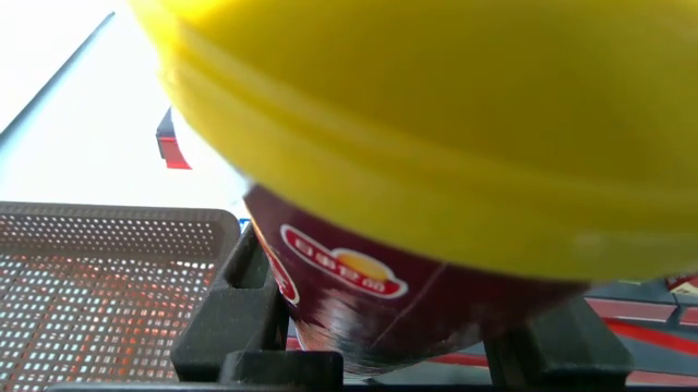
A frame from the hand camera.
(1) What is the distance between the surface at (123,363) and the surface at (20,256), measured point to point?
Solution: 220 millimetres
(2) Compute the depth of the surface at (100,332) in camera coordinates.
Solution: 417 millimetres
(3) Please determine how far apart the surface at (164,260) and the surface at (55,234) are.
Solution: 132 millimetres
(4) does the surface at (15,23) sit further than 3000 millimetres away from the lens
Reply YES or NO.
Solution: NO
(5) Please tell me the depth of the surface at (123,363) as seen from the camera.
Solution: 401 millimetres
